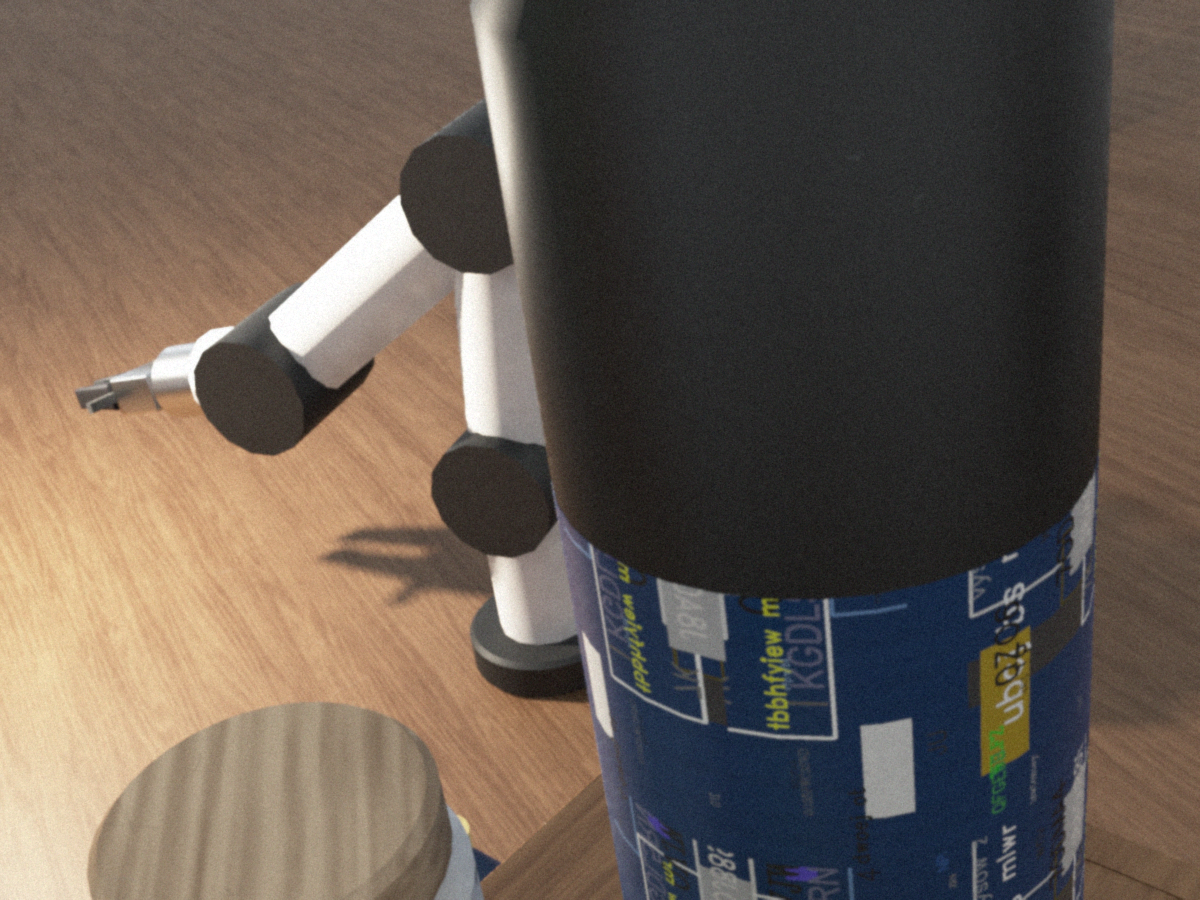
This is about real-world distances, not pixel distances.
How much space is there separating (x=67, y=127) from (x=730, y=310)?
9.886 feet

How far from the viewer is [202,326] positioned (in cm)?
199.2

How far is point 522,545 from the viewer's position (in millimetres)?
1158

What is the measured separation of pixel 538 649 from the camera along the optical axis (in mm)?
1225

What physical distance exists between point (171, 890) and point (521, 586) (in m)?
0.97

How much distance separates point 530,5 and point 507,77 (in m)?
0.01

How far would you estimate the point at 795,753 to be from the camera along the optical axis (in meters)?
0.23

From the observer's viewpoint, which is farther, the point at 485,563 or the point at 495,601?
the point at 485,563

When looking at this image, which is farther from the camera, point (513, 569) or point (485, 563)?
point (485, 563)

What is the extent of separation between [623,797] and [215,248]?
6.879ft

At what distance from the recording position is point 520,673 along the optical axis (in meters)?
1.22

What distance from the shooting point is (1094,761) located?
1.08 meters

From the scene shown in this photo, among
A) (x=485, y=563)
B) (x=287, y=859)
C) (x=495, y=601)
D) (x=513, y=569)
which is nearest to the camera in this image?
(x=287, y=859)

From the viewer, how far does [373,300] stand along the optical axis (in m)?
1.11

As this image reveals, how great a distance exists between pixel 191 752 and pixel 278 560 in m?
1.23

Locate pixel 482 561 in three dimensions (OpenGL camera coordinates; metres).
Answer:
(-0.110, -0.104, -1.413)

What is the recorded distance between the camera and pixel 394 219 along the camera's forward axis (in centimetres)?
107.8

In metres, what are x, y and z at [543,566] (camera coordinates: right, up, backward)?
(-0.045, -0.092, -1.194)

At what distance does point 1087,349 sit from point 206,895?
15.3cm

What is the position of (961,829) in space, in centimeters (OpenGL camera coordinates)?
(5.6, -5.9, -23.5)

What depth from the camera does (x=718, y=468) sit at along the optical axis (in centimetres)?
20.4

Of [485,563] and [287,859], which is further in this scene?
[485,563]

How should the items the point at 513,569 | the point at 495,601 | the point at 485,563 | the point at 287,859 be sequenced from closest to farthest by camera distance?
the point at 287,859
the point at 513,569
the point at 495,601
the point at 485,563
